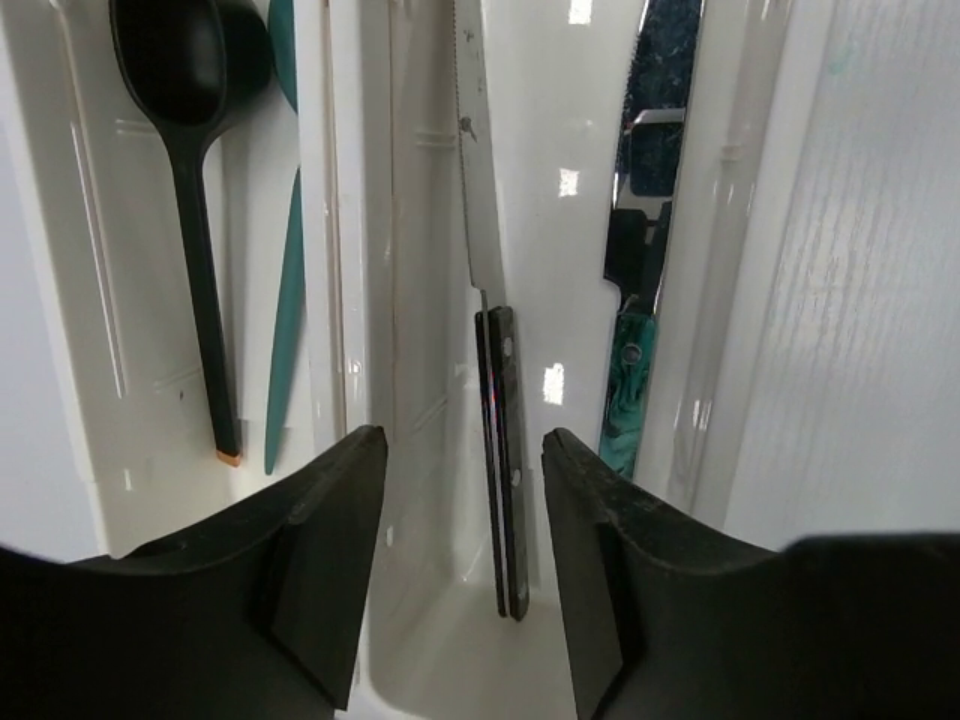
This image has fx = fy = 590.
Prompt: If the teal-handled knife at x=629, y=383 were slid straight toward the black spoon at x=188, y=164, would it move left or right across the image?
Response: left

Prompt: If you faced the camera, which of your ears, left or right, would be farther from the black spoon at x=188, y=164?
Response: left

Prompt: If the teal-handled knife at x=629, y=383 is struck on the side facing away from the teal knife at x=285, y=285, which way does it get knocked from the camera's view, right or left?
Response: left

